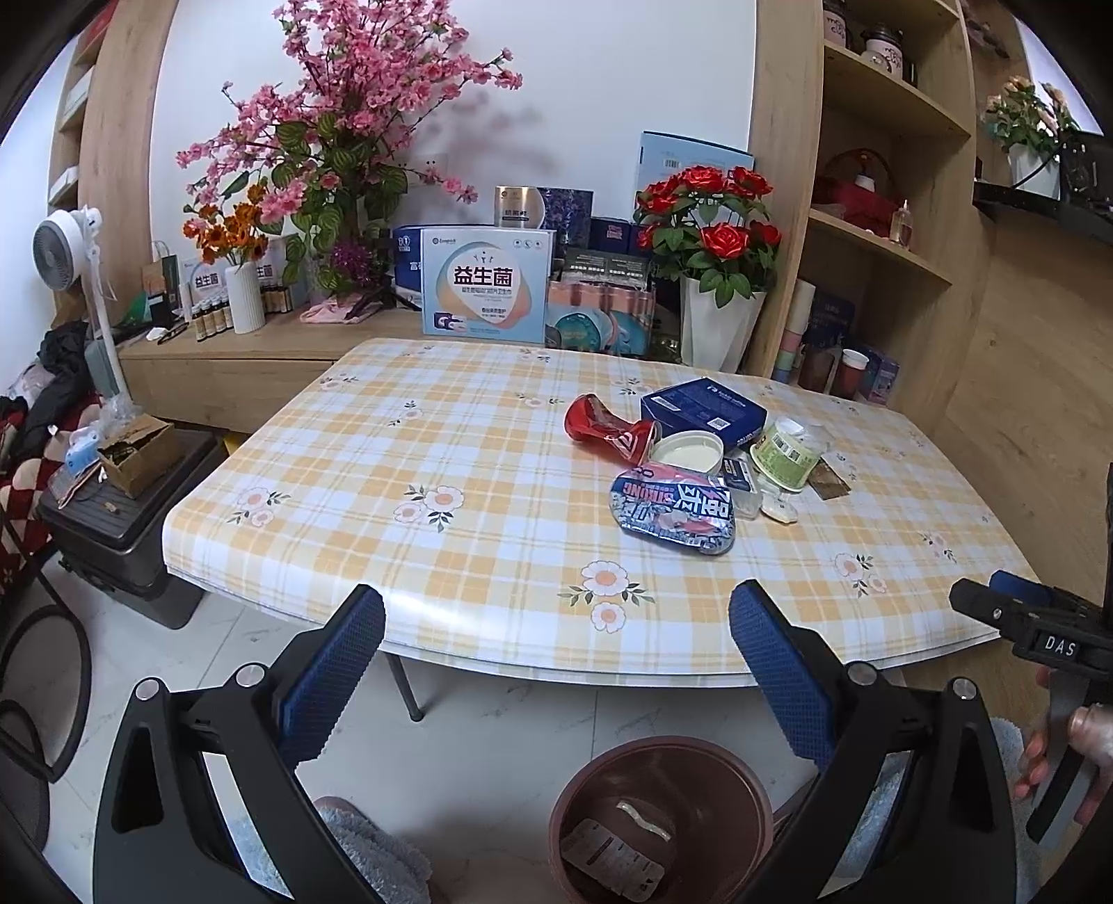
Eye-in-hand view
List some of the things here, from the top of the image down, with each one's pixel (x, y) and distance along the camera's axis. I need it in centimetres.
- red flower bouquet: [709, 226], 60.0 cm
- dark blue box: [608, 235], 88.7 cm
- dark blue box: [407, 261], 96.8 cm
- white vase: [241, 281], 84.4 cm
- white probiotic box: [479, 282], 81.2 cm
- dark blue box: [831, 317], 91.2 cm
- white vase: [714, 337], 75.8 cm
- dark blue box: [707, 405], 54.1 cm
- crushed red can: [587, 419], 46.1 cm
- white round plastic container: [700, 451], 46.3 cm
- crushed blue can: [685, 508], 39.0 cm

